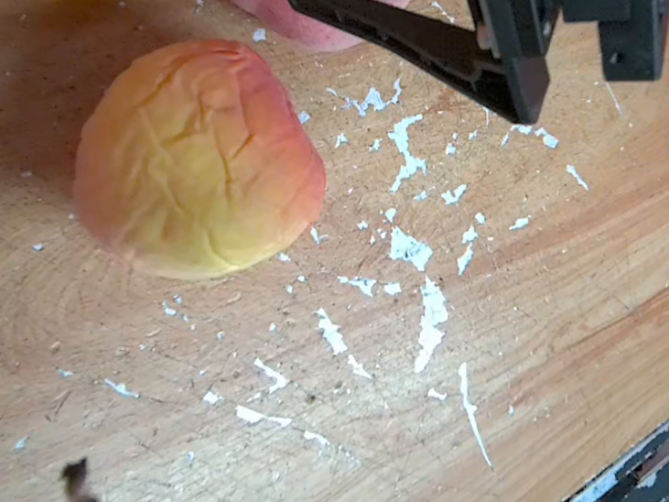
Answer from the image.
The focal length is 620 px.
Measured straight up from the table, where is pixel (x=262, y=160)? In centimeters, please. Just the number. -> 6.5
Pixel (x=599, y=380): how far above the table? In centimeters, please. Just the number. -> 0.0
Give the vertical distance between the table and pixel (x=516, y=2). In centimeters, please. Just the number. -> 13.3
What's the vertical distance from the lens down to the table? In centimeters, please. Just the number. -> 23.6
